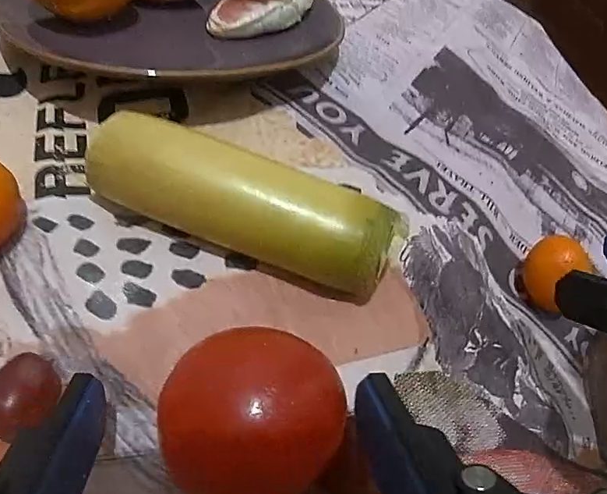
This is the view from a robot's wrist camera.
* **the spot at (467, 489) depth:** 6.9 cm
* **the spot at (359, 332) distance from lens:** 16.4 cm
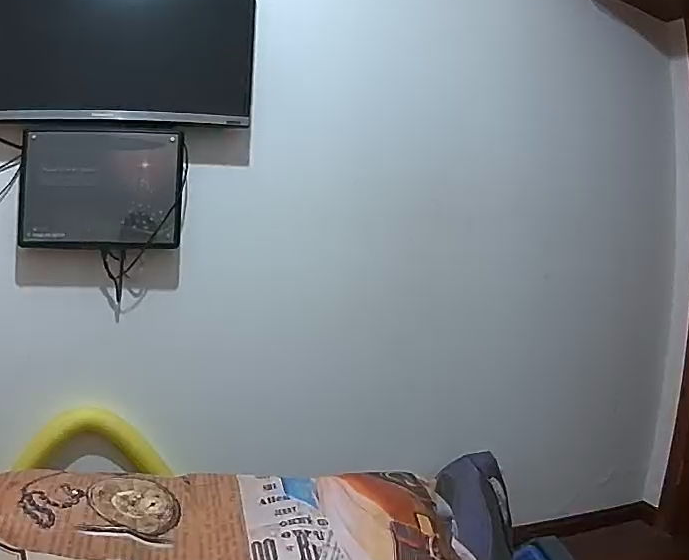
* **the spot at (666, 459) depth:** 214.4 cm
* **the spot at (588, 508) distance from lens:** 211.1 cm
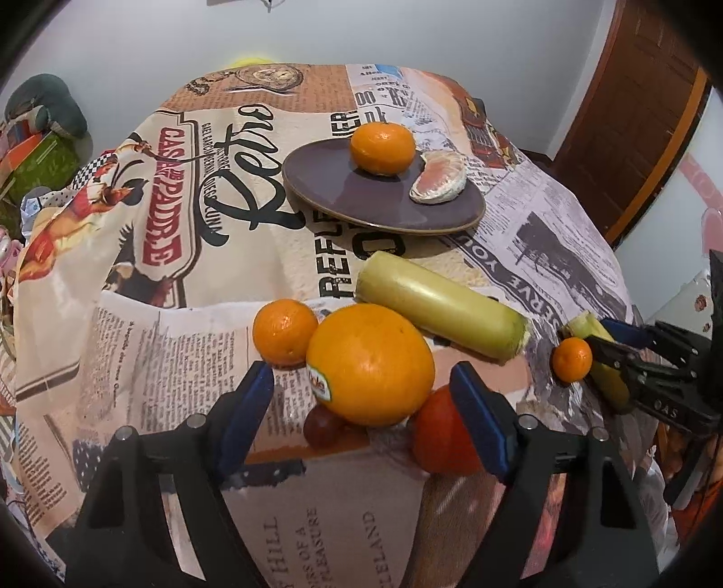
* **the spot at (493, 234) depth:** 24.2 cm
* **the spot at (182, 272) distance from lens:** 17.7 cm
